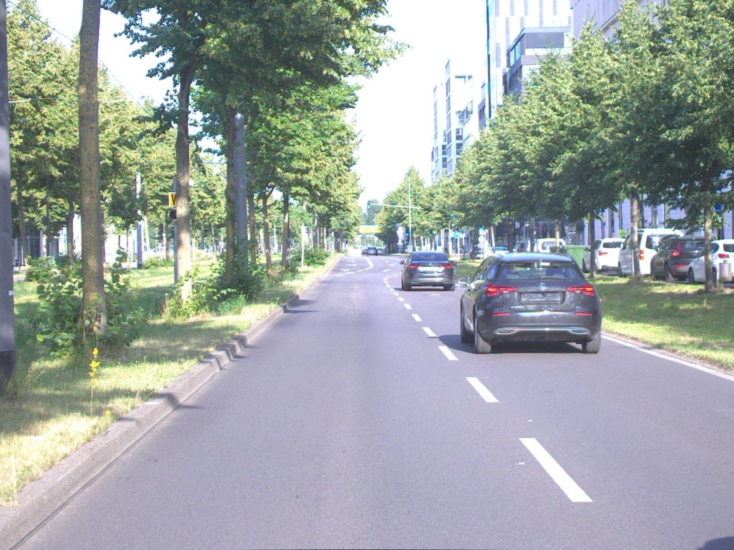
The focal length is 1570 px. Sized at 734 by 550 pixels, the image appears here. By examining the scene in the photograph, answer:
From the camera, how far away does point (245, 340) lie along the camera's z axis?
905 inches

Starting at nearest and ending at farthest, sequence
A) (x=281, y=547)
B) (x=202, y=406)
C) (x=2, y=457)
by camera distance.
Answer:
1. (x=281, y=547)
2. (x=2, y=457)
3. (x=202, y=406)

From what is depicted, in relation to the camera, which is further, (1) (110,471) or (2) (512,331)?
(2) (512,331)

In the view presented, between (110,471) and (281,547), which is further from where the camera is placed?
(110,471)

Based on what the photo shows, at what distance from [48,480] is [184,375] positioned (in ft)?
23.3

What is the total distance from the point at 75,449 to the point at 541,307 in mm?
11511

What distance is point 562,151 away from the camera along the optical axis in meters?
56.9

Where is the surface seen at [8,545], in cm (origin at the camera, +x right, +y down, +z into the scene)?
(-171, 128, 750)

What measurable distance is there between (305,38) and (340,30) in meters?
0.61

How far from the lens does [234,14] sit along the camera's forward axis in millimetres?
27042

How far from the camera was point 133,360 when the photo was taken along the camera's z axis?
60.2 feet

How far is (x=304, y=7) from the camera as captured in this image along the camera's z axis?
87.7 ft

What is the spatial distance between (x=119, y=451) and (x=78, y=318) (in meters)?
8.33

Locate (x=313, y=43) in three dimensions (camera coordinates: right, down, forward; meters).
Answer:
(-0.90, -3.86, 26.31)

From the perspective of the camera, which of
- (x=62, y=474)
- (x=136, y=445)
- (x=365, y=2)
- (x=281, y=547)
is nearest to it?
(x=281, y=547)

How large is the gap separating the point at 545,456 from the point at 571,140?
46102 millimetres

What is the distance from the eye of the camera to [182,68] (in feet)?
92.9

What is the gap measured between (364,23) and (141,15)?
391cm

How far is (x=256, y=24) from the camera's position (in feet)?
85.2

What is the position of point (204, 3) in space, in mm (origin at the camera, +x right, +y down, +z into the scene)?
(-2788, -4618, 26923)

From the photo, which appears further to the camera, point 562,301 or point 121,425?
point 562,301

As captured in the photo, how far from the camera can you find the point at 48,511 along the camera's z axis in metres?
8.43

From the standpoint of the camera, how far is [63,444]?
1075 cm
